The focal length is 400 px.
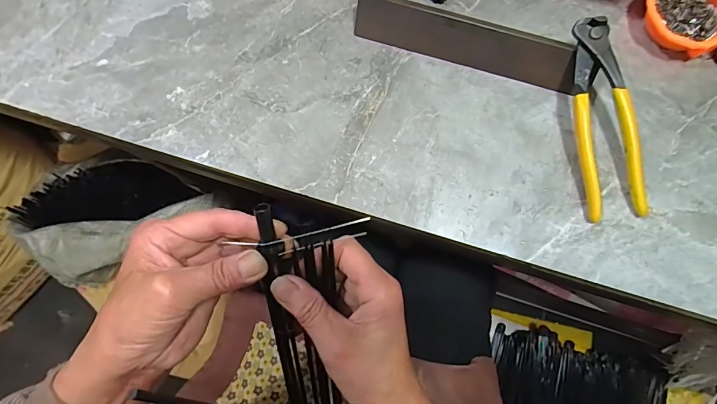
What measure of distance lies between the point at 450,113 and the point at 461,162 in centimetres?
4.7

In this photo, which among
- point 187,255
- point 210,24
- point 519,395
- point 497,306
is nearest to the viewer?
point 187,255

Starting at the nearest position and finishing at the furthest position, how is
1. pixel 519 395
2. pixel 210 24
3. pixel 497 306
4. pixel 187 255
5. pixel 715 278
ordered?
pixel 187 255 < pixel 715 278 < pixel 210 24 < pixel 519 395 < pixel 497 306

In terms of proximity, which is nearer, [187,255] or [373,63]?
[187,255]

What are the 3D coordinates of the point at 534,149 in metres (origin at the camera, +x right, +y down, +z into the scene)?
(0.155, -0.046, 0.341)

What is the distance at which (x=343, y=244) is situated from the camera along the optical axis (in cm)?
28.2

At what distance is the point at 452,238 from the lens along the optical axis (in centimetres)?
32.8

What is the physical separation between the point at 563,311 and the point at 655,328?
0.678 ft

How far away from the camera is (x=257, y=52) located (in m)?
0.37

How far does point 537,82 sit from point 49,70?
0.44 m

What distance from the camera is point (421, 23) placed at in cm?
35.4

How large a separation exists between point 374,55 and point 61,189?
0.53 meters

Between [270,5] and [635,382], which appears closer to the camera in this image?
[270,5]

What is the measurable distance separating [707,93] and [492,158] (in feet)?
0.71

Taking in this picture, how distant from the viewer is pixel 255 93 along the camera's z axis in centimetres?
36.4

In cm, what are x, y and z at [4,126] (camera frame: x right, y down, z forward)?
(-79.7, -17.3, 95.6)

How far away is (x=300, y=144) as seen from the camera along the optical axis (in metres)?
0.35

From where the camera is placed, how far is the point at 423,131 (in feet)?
1.14

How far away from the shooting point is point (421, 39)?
0.36m

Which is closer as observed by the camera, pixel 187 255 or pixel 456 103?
pixel 187 255

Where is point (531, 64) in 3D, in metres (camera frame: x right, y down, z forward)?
(0.156, -0.124, 0.349)

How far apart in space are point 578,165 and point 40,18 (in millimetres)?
511

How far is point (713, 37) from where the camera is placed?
0.34 m
